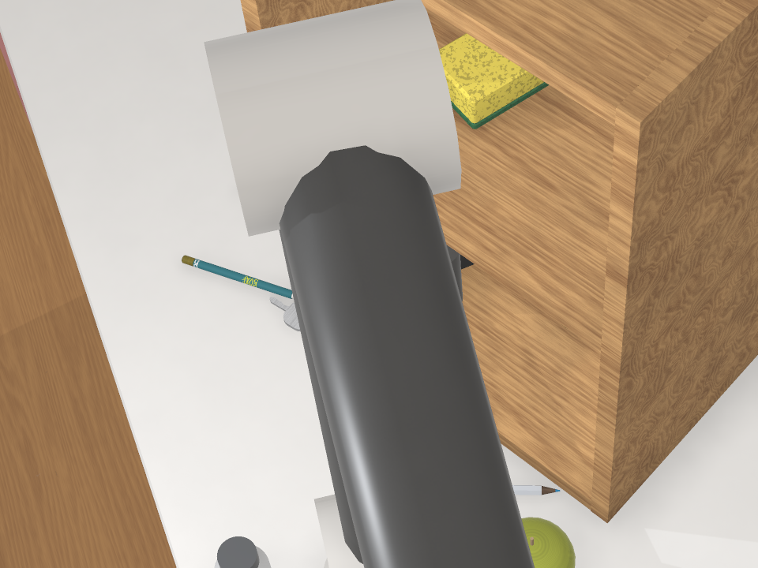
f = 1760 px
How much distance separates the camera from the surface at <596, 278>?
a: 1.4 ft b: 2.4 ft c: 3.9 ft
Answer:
c
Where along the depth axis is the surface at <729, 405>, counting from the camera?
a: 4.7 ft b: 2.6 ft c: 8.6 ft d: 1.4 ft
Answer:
a
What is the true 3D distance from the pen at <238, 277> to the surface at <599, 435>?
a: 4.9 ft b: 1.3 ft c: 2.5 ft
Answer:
b
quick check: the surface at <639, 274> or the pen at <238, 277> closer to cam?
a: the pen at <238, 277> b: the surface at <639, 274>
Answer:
b
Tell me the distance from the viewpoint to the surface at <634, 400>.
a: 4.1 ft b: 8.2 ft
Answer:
a
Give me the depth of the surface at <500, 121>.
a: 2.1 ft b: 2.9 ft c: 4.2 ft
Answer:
c
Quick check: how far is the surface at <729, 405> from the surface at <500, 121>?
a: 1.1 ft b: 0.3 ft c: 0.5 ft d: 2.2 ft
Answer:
a
